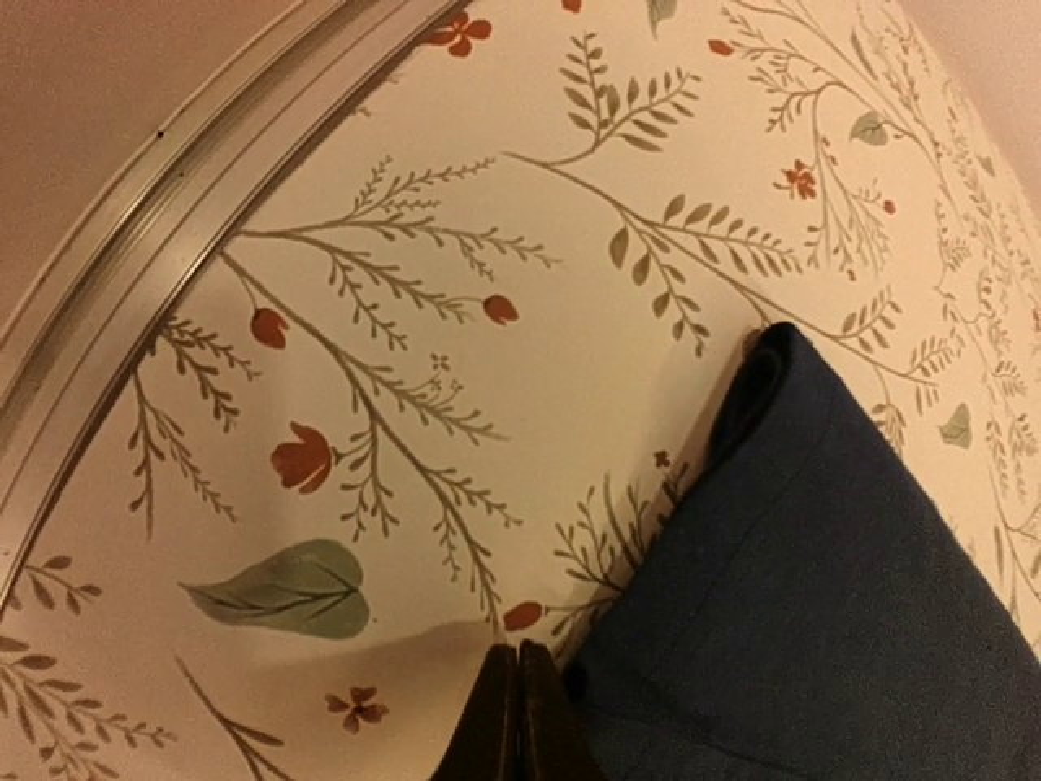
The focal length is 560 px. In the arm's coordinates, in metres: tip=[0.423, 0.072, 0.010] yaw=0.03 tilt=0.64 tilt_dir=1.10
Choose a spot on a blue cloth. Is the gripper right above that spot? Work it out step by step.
Blue cloth: pixel (804, 630)
Spot straight below the gripper: (502, 647)
Offset right in the image ≈ 0.079 m
Offset up in the image ≈ -0.009 m (measured parallel to the ground, though from here the point appears above the landing spot)
Image right, in the arm's axes = (cos(yaw), sin(yaw)) = (cos(0.03), sin(0.03)) = (1.000, 0.030)
Image up, in the arm's axes = (-sin(yaw), cos(yaw)) = (-0.030, 1.000)
Move = offset right × image right + offset up × image up = 0.079 × (1.000, 0.030) + (-0.009) × (-0.030, 1.000) = (0.079, -0.007) m
Target = tip + move = (0.423, 0.072) + (0.079, -0.007) = (0.502, 0.065) m
Length of the move = √(0.079² + (-0.007)²) = 0.079 m
Lined up (within 0.02 m)? 0.079 ≥ 0.02, so no
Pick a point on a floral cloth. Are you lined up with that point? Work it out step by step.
Floral cloth: pixel (410, 431)
Spot straight below the gripper: (502, 647)
Offset right in the image ≈ -0.018 m
Offset up in the image ≈ 0.044 m
Image right, in the arm's axes = (cos(yaw), sin(yaw)) = (cos(0.03), sin(0.03)) = (1.000, 0.030)
Image up, in the arm's axes = (-sin(yaw), cos(yaw)) = (-0.030, 1.000)
Move = offset right × image right + offset up × image up = -0.018 × (1.000, 0.030) + 0.044 × (-0.030, 1.000) = (-0.019, 0.043) m
Target = tip + move = (0.423, 0.072) + (-0.019, 0.043) = (0.404, 0.115) m
Length of the move = √((-0.019)² + 0.043²) = 0.047 m
Lined up (within 0.02 m)? 0.047 ≥ 0.02, so no
